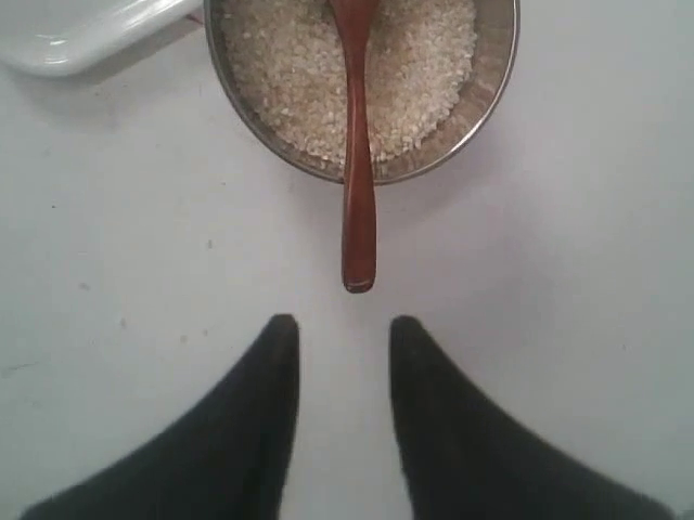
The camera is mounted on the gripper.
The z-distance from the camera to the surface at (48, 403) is 0.29 m.
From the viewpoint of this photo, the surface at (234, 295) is 0.31 m away.
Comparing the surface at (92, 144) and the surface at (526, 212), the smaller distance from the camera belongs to the surface at (92, 144).
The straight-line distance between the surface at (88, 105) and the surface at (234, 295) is 0.13 m.
